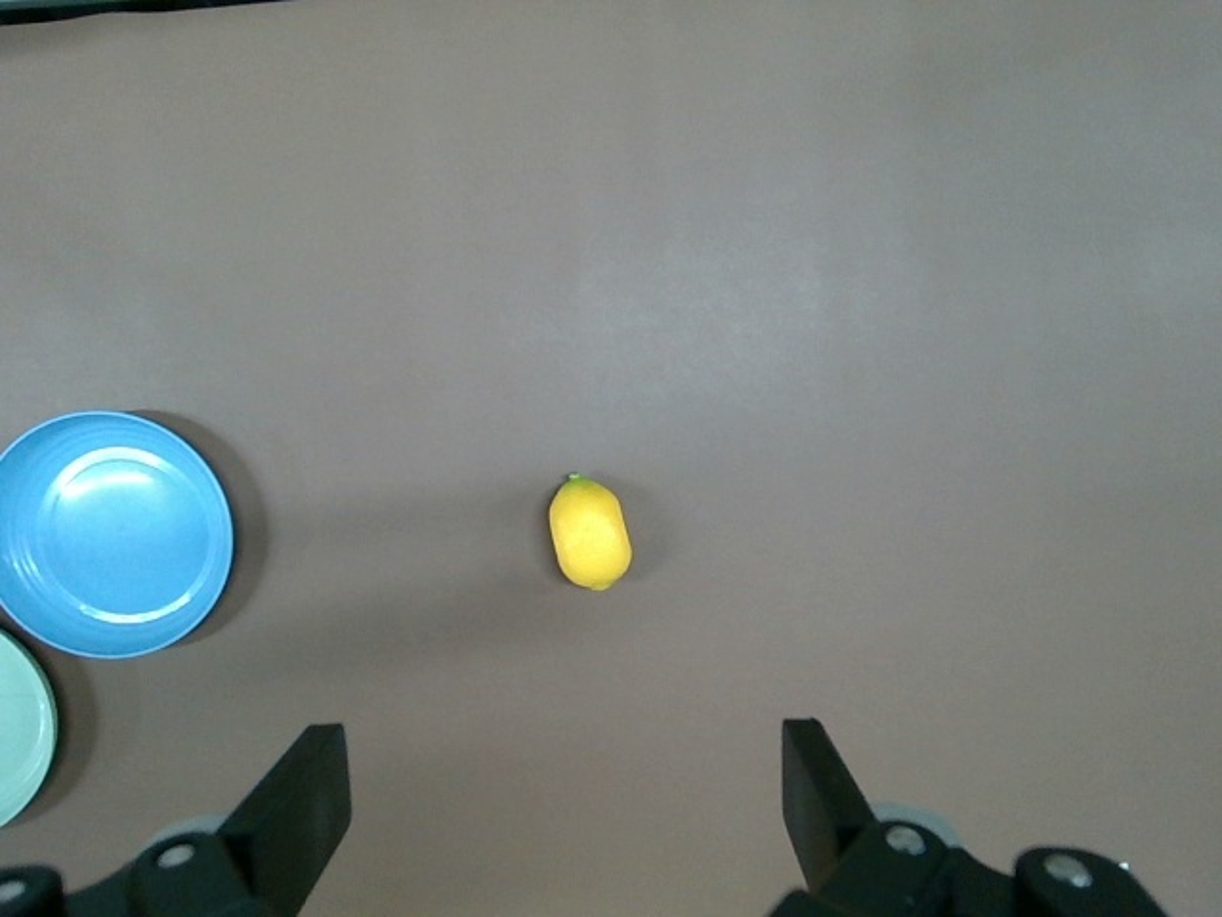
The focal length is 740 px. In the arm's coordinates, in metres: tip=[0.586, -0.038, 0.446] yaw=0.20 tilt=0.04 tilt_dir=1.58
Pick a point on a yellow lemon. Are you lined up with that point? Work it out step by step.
Yellow lemon: pixel (590, 532)
Spot straight below the gripper: (592, 502)
Gap right in the image: about -0.001 m
Gap up in the image: about -0.020 m
Image right, in the arm's axes = (cos(yaw), sin(yaw)) = (cos(0.20), sin(0.20)) = (0.980, 0.199)
Image up, in the arm's axes = (-sin(yaw), cos(yaw)) = (-0.199, 0.980)
Move = gap right * image right + gap up * image up = -0.001 * (0.980, 0.199) + (-0.020) * (-0.199, 0.980) = (0.003, -0.020) m
Target = tip + move = (0.586, -0.038) + (0.003, -0.020) = (0.589, -0.058) m
Distance to move = sqrt(0.003^2 + (-0.020)^2) = 0.02022 m
Lined up (within 0.02 m)? 0.02022 >= 0.02, so no
